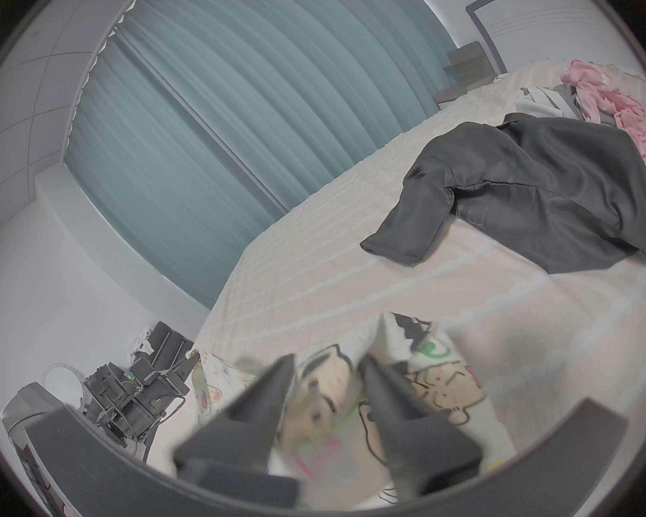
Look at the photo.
What's the depth of the spot at pixel (x=240, y=333) in this frame?
462 mm.
In this image, which is closer: the spot at pixel (x=466, y=118) or the spot at pixel (x=184, y=220)?
The spot at pixel (x=466, y=118).
which of the spot at pixel (x=445, y=118) and the spot at pixel (x=291, y=184) does the camera see from farther away
The spot at pixel (x=291, y=184).
Next: the spot at pixel (x=168, y=287) or the spot at pixel (x=273, y=301), which is closer to the camera?
The spot at pixel (x=273, y=301).
